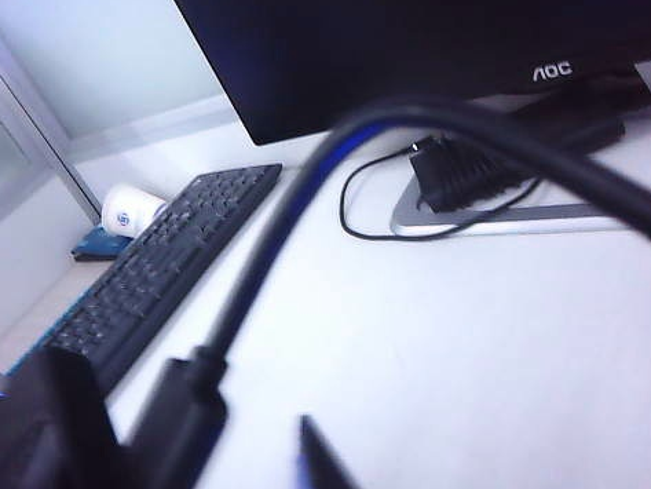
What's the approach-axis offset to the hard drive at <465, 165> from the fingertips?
Approximately 0.365 meters.

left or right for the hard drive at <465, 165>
The hard drive at <465, 165>? right.

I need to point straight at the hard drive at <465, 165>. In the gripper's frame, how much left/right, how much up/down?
Move the gripper 0.178 meters to the right and 0.165 meters down.

